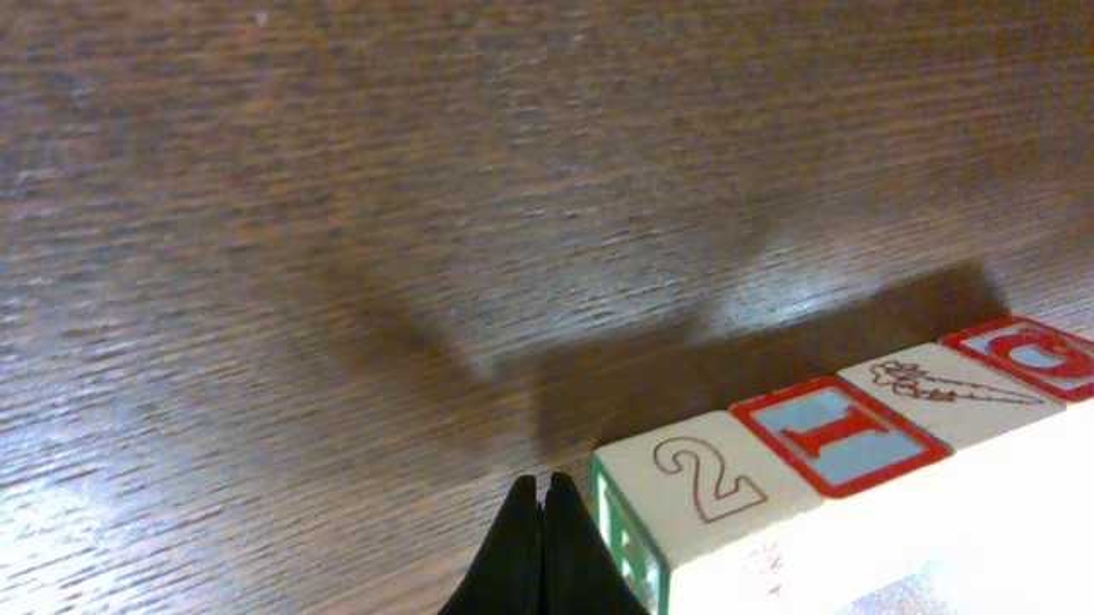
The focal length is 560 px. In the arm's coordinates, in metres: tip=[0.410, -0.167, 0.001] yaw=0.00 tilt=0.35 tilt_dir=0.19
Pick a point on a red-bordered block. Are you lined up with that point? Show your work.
Red-bordered block: at (1043, 356)
Spot straight below the gripper: (523, 464)
Error right in the image ≈ 0.119 m
Error up in the image ≈ 0.010 m
Image right, in the arm's axes = (cos(yaw), sin(yaw)) = (cos(0.00), sin(0.00)) = (1.000, 0.000)
Image up, in the arm's axes = (-sin(yaw), cos(yaw)) = (0.000, 1.000)
Move = error right × image right + error up × image up = 0.119 × (1.000, 0.000) + 0.010 × (0.000, 1.000) = (0.119, 0.010) m
Goal = tip + move = (0.410, -0.167) + (0.119, 0.010) = (0.529, -0.157) m
Length of the move = √(0.119² + 0.010²) = 0.119 m
Lined up (within 0.02 m)? 0.119 ≥ 0.02, so no
